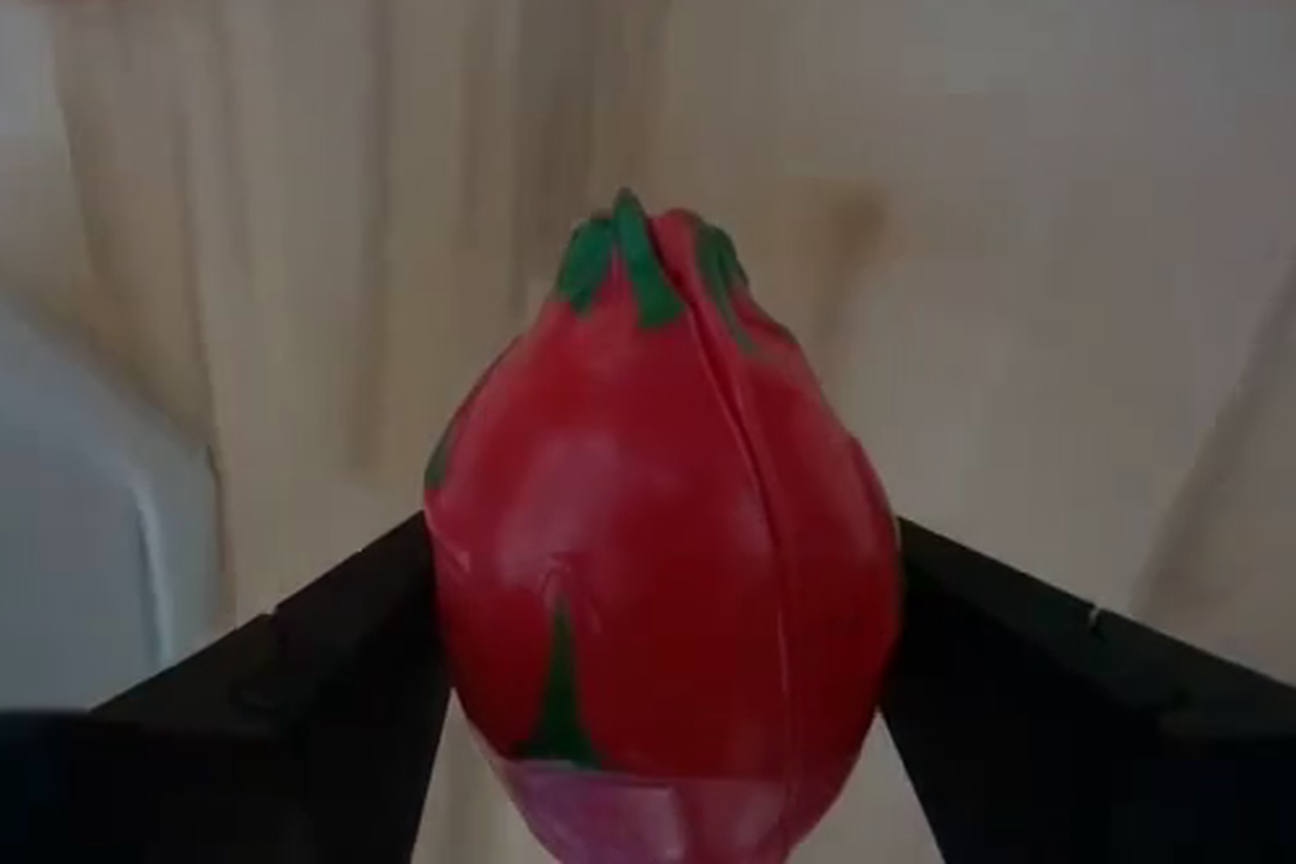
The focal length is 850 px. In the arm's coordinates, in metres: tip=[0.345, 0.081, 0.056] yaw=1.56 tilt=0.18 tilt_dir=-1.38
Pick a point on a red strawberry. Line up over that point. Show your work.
Red strawberry: pixel (664, 540)
Going straight down, the gripper lands at: (653, 549)
Gap right in the image ≈ 0.004 m
Gap up in the image ≈ 0.022 m
Image right, in the arm's axes = (cos(yaw), sin(yaw)) = (cos(1.56), sin(1.56)) = (0.011, 1.000)
Image up, in the arm's axes = (-sin(yaw), cos(yaw)) = (-1.000, 0.011)
Move = gap right * image right + gap up * image up = 0.004 * (0.011, 1.000) + 0.022 * (-1.000, 0.011) = (-0.022, 0.004) m
Target = tip + move = (0.345, 0.081) + (-0.022, 0.004) = (0.323, 0.085) m
Distance to move = sqrt((-0.022)^2 + 0.004^2) = 0.022 m
Lined up already (within 0.02 m)? 0.022 >= 0.02, so no
